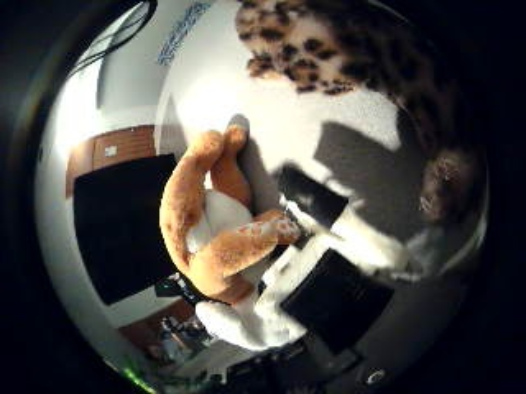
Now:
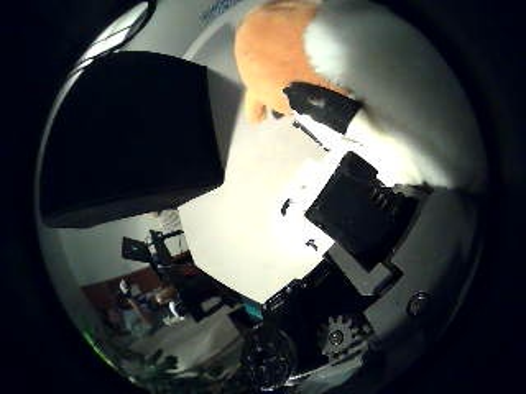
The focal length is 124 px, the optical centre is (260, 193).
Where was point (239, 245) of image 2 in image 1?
hidden
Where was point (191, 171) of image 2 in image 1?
hidden
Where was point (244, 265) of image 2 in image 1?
hidden
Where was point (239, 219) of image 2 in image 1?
hidden
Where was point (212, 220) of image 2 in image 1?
hidden
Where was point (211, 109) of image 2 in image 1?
hidden
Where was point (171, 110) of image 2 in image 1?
hidden
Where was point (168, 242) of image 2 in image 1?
hidden
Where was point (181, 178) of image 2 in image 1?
hidden
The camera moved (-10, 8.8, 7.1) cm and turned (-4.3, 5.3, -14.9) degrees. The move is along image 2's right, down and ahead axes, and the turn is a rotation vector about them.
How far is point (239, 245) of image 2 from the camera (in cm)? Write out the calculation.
In image 1: hidden, so can't triangulate
Estimated depth: about 18.2 cm
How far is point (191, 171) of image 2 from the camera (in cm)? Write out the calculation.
In image 1: hidden, so can't triangulate
Estimated depth: about 14.0 cm
